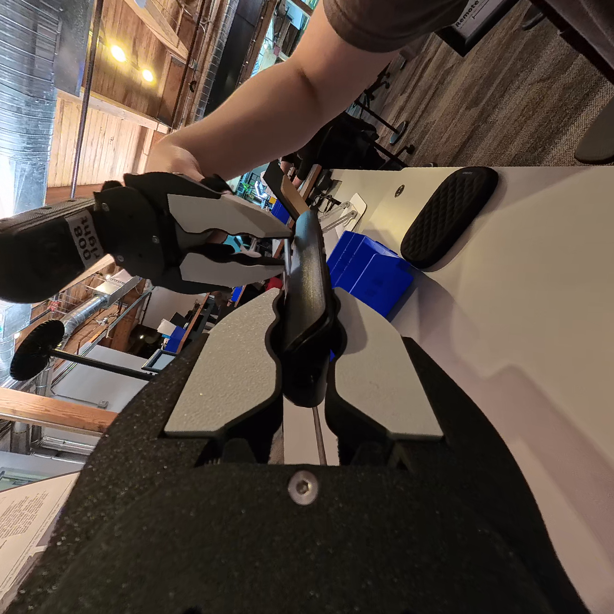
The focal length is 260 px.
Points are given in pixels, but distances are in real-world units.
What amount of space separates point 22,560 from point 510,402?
60.0cm

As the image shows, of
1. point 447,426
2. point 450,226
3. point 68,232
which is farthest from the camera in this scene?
point 450,226

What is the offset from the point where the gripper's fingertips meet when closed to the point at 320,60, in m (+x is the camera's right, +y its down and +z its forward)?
(0.017, -0.272, 0.149)

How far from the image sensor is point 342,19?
257 millimetres

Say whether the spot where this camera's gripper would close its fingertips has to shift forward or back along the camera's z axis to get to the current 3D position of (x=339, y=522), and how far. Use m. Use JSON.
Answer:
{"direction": "back", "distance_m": 0.099}

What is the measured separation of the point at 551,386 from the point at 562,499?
0.296 feet

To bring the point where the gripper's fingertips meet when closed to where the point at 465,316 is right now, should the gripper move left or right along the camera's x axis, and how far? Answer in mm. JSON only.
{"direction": "right", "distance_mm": 219}

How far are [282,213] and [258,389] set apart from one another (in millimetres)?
2103

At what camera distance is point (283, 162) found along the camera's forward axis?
2023 millimetres

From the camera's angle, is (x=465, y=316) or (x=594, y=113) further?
(x=594, y=113)

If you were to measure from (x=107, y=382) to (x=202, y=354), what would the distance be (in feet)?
20.110

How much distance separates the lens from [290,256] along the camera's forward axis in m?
0.166

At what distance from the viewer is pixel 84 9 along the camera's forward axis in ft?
5.782

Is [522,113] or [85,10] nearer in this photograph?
[522,113]

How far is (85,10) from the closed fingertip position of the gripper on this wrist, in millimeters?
3016

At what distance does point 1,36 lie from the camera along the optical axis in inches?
57.88

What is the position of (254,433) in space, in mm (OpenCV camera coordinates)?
(-14, 34, 70)

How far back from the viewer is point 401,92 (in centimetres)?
316.8

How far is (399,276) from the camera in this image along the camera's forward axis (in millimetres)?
473

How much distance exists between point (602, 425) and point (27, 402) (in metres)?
3.555

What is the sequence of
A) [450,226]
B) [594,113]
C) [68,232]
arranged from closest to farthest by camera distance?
[68,232], [450,226], [594,113]

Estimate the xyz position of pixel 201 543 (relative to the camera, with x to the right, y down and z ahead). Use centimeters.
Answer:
(-1.7, 3.9, 4.2)

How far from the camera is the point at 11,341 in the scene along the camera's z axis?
2.498 metres

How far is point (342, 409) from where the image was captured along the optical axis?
69mm

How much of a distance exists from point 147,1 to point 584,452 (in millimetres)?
5075

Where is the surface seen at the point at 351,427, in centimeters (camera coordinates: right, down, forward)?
(1.2, 3.2, 6.9)

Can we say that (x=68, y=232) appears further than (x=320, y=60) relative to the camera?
No
